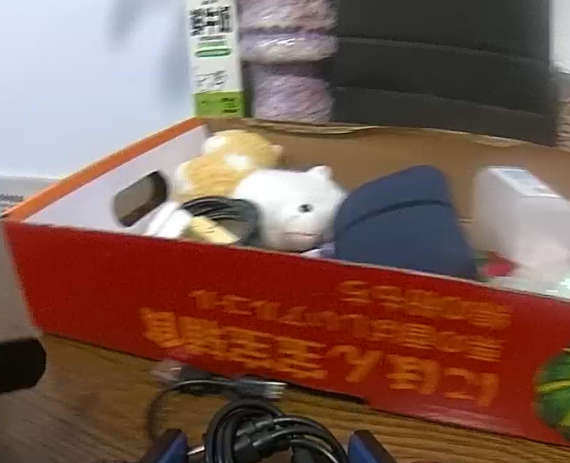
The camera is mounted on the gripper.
Operator: Ranking the surface at <28, 155> and the surface at <395, 84> by distance from the camera, which comes out farther?
1) the surface at <28, 155> 2) the surface at <395, 84>
Robot: 1
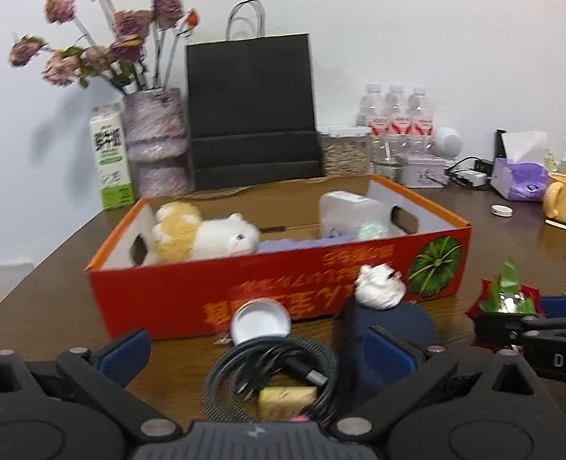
Operator: Ranking the surface at <259, 250> and the surface at <372, 41> by distance from the camera, which comes out farther?
1) the surface at <372, 41> 2) the surface at <259, 250>
Robot: 1
